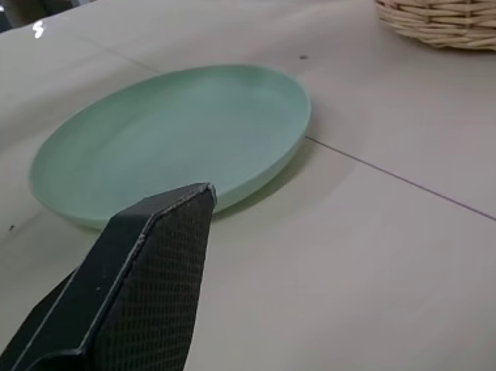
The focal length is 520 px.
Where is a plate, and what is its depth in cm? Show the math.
Position in the image: (223, 126)
Edge pixels: (33, 165), (307, 124)
Size in pixels = √((307 − 33)² + (165 − 124)²) = 277 px
Physical size ≈ 18.6 cm
Distance from the camera = focal length × physical size ÷ size in pixels = 520 × 18.6 ÷ 277 = 34.9 cm
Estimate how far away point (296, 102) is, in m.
0.367
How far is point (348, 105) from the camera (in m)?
0.390
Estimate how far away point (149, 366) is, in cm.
7.0
